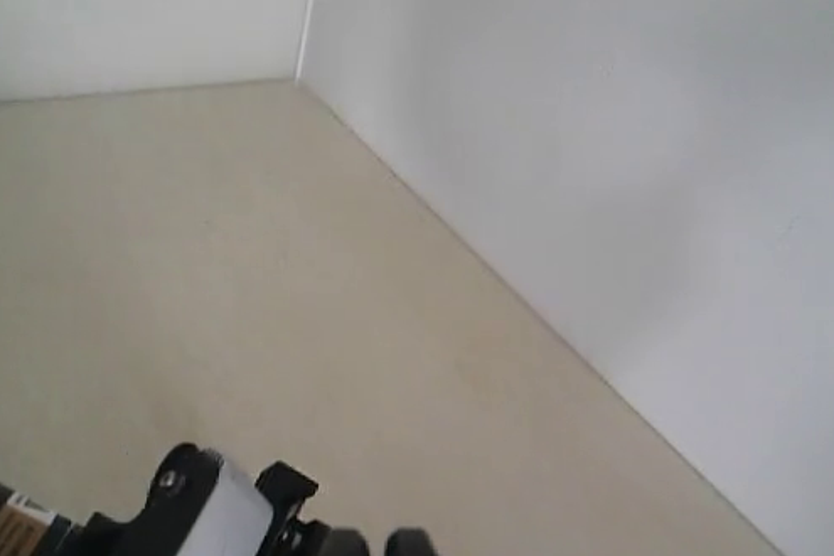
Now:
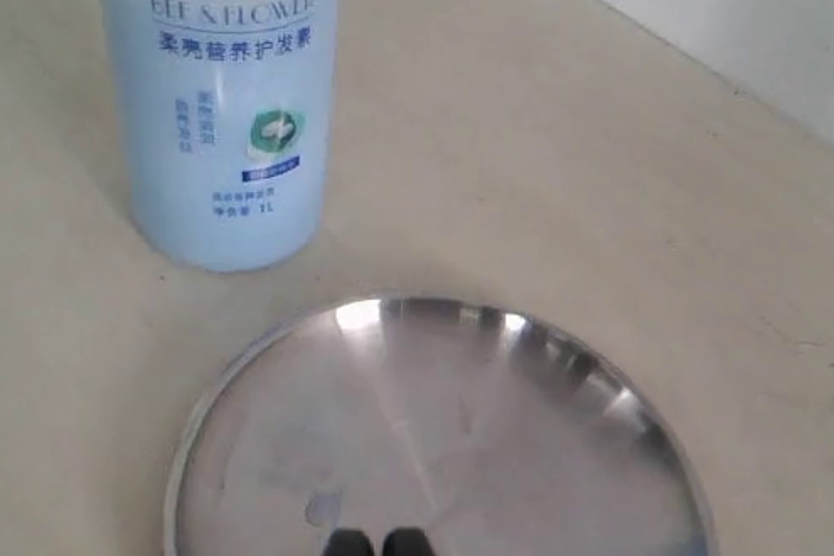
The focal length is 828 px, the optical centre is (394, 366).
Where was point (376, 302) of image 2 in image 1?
out of view
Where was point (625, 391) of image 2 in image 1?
out of view
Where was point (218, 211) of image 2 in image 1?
out of view
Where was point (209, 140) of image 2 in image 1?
out of view
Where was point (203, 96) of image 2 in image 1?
out of view
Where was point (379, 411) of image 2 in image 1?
out of view
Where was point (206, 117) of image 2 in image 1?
out of view
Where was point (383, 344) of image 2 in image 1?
out of view
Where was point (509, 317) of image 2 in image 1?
out of view
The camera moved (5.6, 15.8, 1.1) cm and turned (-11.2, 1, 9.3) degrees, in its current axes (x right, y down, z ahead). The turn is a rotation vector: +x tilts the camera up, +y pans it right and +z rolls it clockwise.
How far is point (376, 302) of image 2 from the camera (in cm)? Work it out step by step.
Match in image 1: out of view, so can't triangulate
Depth by eye ≈ 35.9 cm
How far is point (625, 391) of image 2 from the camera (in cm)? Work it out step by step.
Match in image 1: out of view, so can't triangulate
Depth by eye ≈ 34.6 cm
